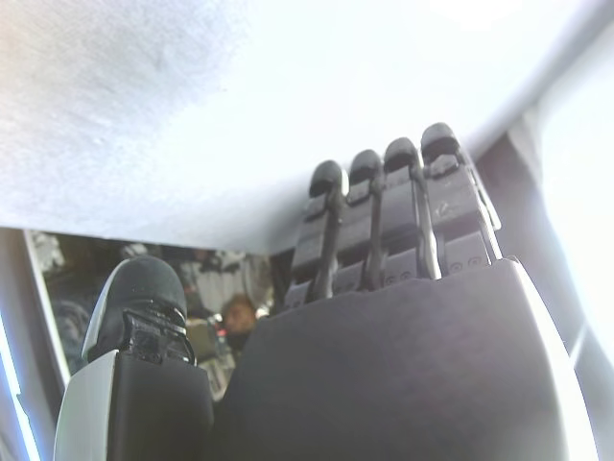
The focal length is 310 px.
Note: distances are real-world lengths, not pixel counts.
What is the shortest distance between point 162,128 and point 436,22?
216mm

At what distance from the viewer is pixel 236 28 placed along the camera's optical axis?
0.560ft

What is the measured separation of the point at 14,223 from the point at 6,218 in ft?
0.043

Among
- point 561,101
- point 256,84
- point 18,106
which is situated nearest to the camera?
point 18,106

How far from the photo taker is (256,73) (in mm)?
210

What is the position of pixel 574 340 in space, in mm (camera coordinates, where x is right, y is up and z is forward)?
(494, -192, 628)

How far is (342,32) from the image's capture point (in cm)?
20.5

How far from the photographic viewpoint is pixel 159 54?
16.6 cm

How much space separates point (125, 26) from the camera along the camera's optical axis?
0.143 metres

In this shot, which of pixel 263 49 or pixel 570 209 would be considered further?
pixel 570 209

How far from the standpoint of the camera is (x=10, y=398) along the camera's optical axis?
409 mm

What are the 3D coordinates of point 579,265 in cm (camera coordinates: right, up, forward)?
(44.6, -3.6, 55.6)

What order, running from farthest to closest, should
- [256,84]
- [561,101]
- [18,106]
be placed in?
1. [561,101]
2. [256,84]
3. [18,106]

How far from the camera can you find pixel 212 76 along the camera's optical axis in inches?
7.73

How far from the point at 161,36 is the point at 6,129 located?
10.3 centimetres

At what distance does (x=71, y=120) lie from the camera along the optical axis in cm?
18.4

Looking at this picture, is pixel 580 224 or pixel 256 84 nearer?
pixel 256 84

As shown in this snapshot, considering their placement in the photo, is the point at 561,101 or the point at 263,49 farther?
the point at 561,101

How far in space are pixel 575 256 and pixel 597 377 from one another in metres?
0.249

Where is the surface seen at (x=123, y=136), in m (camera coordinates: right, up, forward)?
(-0.141, 0.074, 0.216)

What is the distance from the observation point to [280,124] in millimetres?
279

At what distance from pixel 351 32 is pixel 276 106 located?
78mm

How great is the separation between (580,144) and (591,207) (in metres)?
0.103
